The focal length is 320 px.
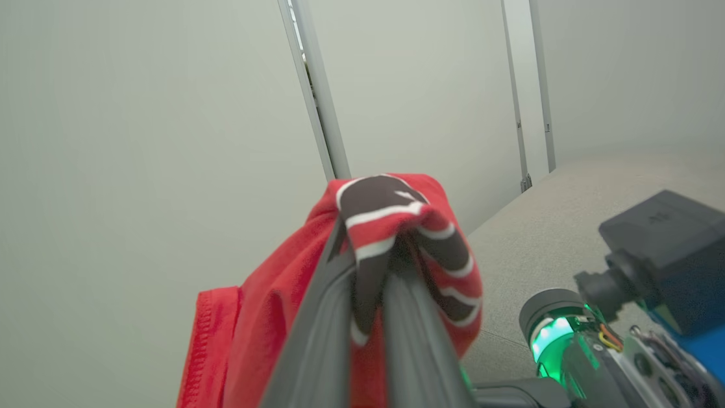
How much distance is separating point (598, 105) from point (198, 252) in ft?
4.452

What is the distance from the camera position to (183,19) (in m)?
0.563

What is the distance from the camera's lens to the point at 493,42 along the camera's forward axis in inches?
49.26

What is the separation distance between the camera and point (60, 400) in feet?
1.612

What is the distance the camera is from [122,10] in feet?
1.652

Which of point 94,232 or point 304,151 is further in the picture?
point 304,151

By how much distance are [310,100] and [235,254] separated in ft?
1.266

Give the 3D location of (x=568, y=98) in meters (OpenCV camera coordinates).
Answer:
(0.799, -0.407, 1.169)

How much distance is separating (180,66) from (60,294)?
1.371 feet

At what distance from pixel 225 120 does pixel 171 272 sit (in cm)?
30.1

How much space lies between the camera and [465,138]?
1.178 meters

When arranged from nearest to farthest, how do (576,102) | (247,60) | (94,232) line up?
(94,232)
(247,60)
(576,102)

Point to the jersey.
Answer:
(270,330)

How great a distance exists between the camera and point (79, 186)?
493 mm

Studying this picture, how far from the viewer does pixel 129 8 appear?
51.0 cm

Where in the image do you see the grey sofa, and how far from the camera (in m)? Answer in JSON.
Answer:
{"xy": [576, 226], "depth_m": 0.653}

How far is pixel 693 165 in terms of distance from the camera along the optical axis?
0.830 meters

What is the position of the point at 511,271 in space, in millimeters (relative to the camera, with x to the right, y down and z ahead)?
(275, 124, 577)

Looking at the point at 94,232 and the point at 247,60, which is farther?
the point at 247,60
